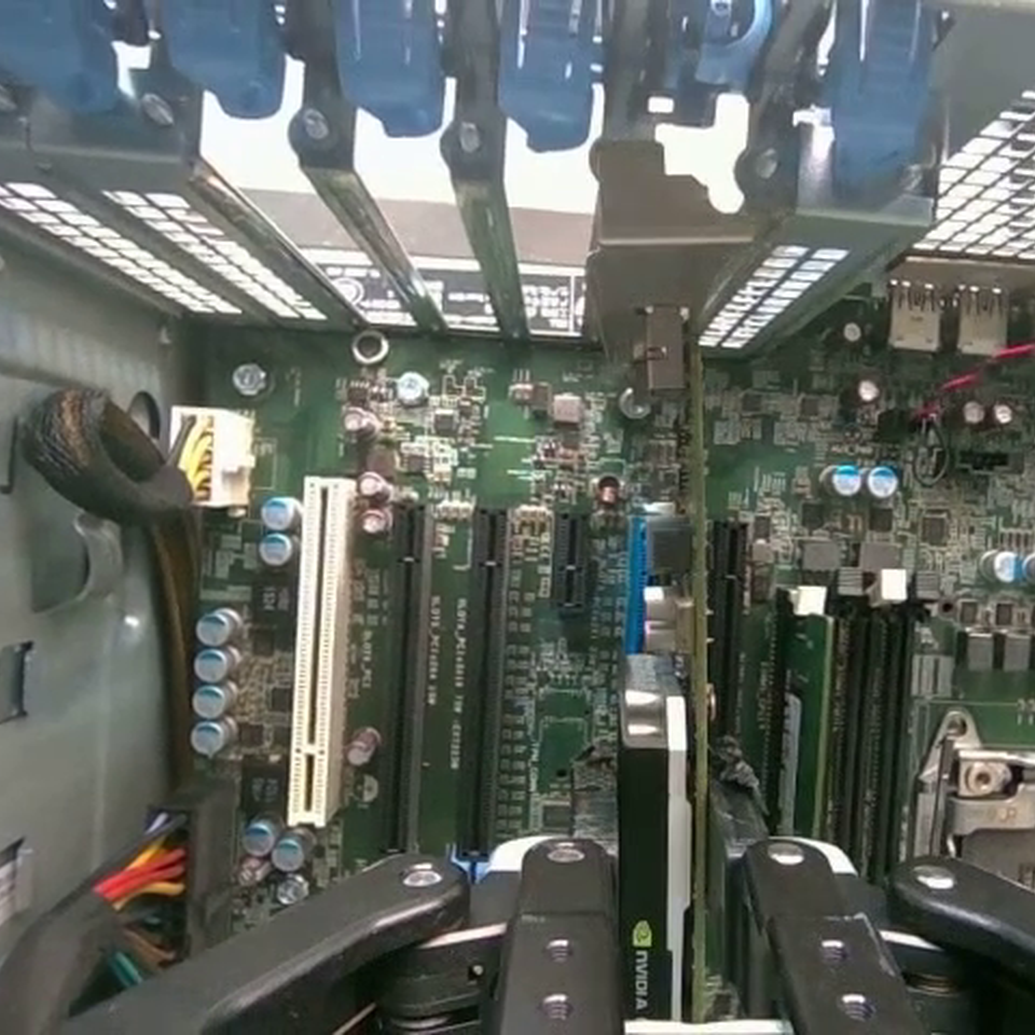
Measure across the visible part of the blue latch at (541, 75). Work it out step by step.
Actual size ~ 1.2 cm
Edges: (501, 74), (594, 77)
Size in pixels = sqrt((594 - 501)**2 + (77 - 74)**2) = 93 px
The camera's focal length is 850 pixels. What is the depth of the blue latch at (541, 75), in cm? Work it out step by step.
Depth = focal length * actual size / size in pixels = 850 * 1.2 / 93 = 11.0 cm
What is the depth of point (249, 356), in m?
0.218
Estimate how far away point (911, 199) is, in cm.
11.9
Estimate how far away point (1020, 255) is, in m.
0.192
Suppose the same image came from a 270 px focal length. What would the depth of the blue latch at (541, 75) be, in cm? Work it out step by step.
Depth = focal length * actual size / size in pixels = 270 * 1.2 / 93 = 3.5 cm
